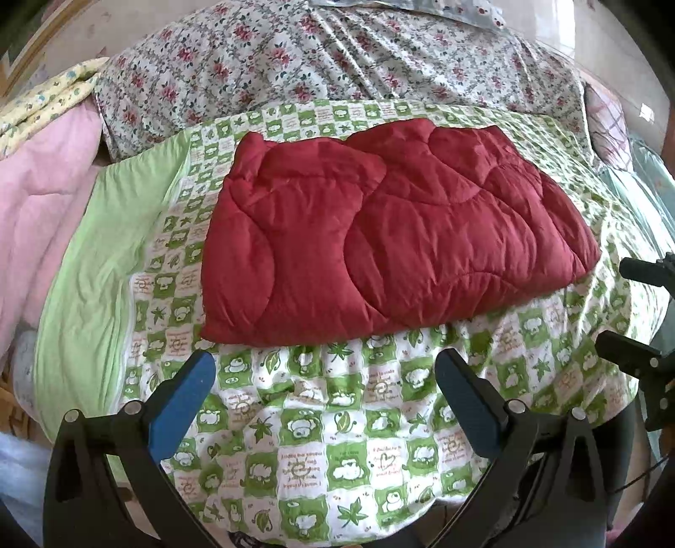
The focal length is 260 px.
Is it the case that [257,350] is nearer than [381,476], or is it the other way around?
[381,476]

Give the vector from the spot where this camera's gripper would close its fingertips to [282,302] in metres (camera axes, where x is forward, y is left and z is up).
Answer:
(0.085, 0.036, 0.012)

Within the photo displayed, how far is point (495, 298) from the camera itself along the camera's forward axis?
0.709 ft

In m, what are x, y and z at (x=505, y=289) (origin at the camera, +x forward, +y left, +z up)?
(0.211, -0.177, -0.013)

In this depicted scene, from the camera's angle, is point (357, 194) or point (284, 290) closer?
point (284, 290)

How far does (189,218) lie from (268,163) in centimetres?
19.8

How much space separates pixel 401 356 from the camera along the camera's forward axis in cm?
25.6

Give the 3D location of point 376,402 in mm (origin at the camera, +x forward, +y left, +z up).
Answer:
(241, -53, -130)

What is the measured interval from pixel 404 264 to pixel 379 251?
0.079 feet

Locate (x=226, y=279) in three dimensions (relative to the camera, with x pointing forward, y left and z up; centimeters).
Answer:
(22.6, 9.0, -0.3)

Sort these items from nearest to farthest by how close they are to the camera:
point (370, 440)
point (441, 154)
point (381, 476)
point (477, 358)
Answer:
point (381, 476), point (370, 440), point (477, 358), point (441, 154)

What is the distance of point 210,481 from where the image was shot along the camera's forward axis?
187 millimetres

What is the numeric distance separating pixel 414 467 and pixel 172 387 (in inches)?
9.20

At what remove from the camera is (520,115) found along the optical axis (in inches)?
20.46

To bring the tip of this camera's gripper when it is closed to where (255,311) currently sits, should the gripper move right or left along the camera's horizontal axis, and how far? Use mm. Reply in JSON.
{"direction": "left", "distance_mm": 59}

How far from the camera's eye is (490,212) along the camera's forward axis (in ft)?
0.725

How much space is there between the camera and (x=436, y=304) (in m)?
0.215

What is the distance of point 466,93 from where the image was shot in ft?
1.689

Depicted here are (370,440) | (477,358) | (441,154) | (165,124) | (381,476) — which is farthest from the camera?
(165,124)

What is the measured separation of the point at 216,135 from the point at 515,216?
24.72 inches

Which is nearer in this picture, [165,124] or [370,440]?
[370,440]

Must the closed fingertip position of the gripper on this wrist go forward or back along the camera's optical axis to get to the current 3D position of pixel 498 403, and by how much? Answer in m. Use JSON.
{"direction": "back", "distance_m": 0.067}

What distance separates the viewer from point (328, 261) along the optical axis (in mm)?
220

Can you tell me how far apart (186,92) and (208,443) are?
0.698m

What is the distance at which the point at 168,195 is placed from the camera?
47.4 centimetres

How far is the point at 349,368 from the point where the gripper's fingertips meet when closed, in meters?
0.141

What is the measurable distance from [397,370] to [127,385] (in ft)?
1.095
